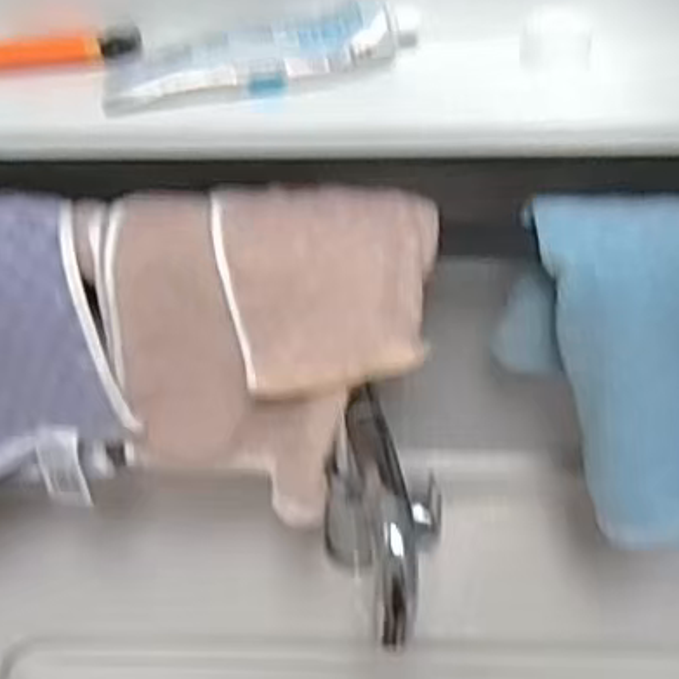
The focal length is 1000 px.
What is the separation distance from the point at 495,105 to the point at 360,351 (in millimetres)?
146

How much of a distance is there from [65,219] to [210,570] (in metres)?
0.37

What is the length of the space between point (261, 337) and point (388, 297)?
72mm

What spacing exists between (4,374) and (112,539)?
27.9 centimetres

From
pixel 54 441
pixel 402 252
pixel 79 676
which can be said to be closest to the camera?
pixel 402 252

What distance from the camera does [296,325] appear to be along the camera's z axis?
1.690 feet

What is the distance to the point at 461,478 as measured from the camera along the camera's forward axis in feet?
2.60

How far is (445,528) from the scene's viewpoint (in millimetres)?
797

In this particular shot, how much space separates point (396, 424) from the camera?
772 mm

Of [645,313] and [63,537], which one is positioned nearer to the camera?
[645,313]

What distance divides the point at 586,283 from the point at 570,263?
1.4 cm

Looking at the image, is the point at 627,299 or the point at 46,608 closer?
the point at 627,299

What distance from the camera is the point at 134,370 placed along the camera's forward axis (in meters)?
0.56

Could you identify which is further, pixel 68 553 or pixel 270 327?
pixel 68 553

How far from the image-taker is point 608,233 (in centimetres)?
50.5

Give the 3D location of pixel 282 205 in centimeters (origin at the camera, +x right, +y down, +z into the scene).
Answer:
(-2.9, -6.9, 51.1)

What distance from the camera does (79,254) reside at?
1.720ft

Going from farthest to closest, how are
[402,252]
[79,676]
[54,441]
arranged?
[79,676] > [54,441] > [402,252]

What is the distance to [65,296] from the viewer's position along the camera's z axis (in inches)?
20.78

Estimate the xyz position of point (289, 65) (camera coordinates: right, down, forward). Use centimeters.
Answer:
(-2.5, -13.6, 49.0)

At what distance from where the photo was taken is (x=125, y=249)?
0.53 m

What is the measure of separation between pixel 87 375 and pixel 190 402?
61 mm

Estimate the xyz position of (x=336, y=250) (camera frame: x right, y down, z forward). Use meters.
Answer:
(-0.002, -0.044, 0.499)
